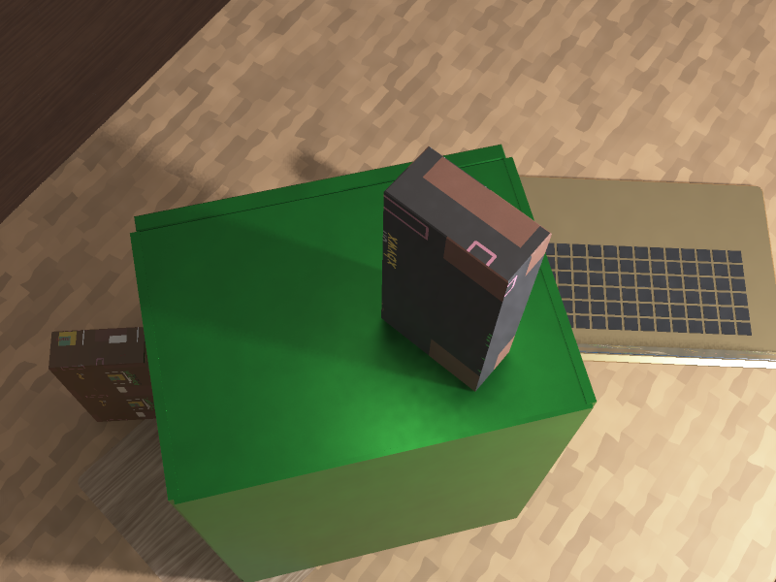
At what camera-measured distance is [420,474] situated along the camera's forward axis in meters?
0.733

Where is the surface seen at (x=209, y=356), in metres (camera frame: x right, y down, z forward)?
(-0.129, 0.047, 0.684)

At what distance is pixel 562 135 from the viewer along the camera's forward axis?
4.066ft

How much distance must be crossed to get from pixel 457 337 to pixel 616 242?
59.6 cm

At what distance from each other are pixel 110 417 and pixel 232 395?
1.440 feet

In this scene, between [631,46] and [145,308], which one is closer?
[145,308]

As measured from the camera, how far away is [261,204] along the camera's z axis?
29.01 inches

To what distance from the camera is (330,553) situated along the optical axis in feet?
3.127

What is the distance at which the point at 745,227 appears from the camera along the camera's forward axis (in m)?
1.172

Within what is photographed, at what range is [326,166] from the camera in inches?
47.81

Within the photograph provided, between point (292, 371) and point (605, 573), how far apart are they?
50.7 cm

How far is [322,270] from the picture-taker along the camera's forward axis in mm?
714

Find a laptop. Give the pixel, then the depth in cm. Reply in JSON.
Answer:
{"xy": [662, 270], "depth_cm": 114.4}

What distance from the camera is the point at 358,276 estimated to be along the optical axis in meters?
0.712

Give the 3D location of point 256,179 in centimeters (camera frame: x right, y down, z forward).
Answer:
(-16.7, -14.1, 120.5)

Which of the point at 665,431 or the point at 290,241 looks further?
the point at 665,431

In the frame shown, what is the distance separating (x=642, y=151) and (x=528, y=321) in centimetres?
61.3

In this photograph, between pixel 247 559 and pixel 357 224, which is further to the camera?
pixel 247 559
